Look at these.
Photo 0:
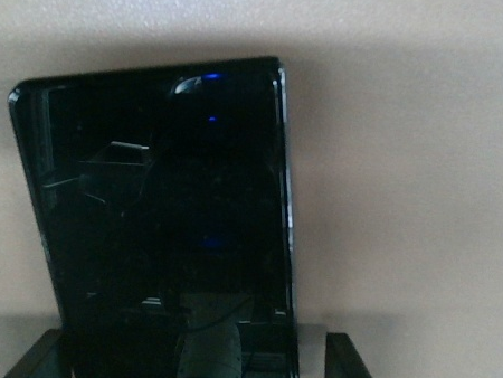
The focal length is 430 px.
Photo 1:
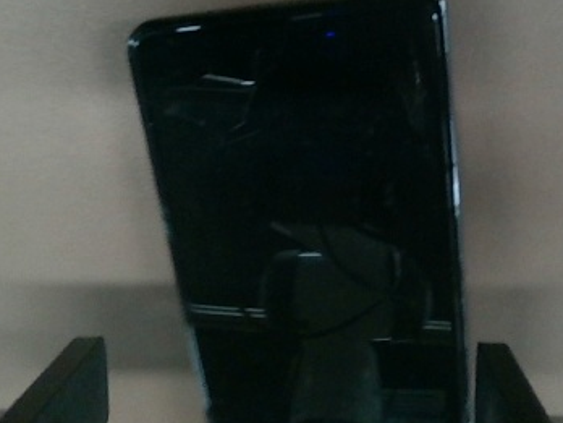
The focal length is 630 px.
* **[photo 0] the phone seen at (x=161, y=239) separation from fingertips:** 6.4 centimetres
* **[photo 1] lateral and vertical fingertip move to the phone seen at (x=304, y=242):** right: 0.3 centimetres, up: 3.6 centimetres
